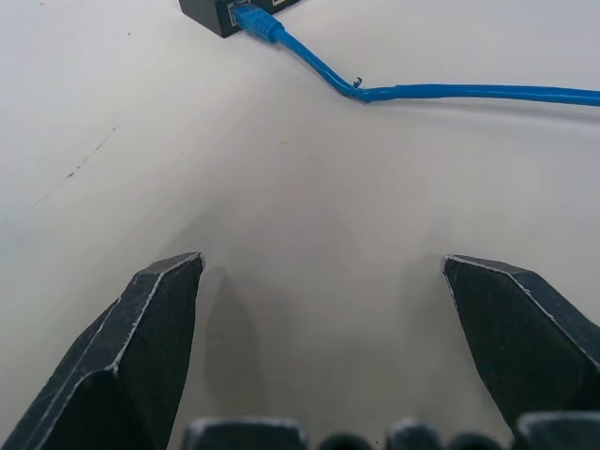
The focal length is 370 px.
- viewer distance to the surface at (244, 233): 5 inches
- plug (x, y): (252, 19)
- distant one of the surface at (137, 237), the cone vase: Not in this picture
